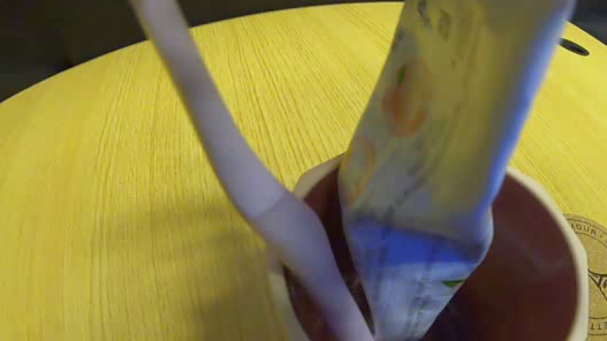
Please determine whether point (200,281) is closer to the camera than point (139,165). Reply YES or NO.
YES
distance camera point (566,339)
Use meters. Number only.
0.060
What's the camera's distance to point (596,31) in meters? Number only.
0.476
distance camera point (181,244)
Use meters. Number only.
0.192
From where this photo was taken, how far away is point (189,214) in meters? Number only.
0.206
How far is point (581,60) from me, looking through this camera in meters? Number only.
0.354
